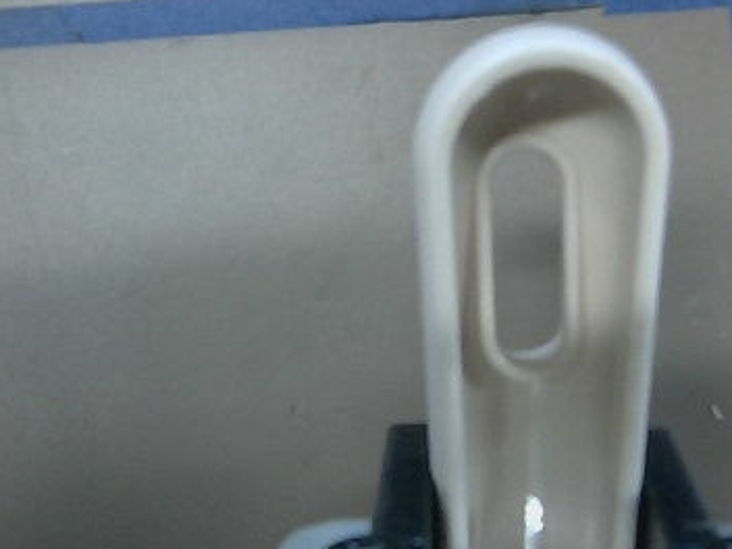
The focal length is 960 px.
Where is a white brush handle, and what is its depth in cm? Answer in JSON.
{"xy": [537, 431], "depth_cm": 15.9}
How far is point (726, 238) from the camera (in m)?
0.25
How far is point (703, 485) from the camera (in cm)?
24.9
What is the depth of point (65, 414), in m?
0.25
